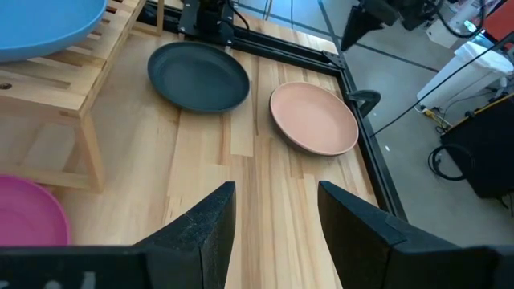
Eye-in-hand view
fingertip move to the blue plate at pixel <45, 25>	210 mm to the left / 77 mm up / 173 mm forward
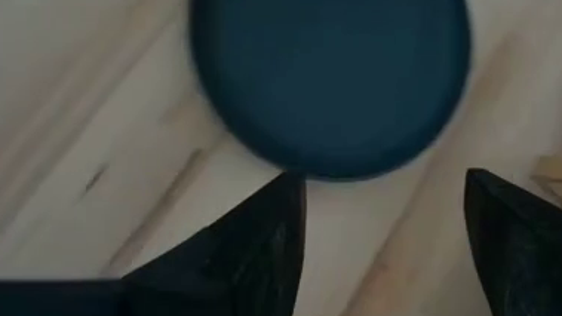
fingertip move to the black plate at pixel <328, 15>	26 mm to the left / 4 mm up / 241 mm forward
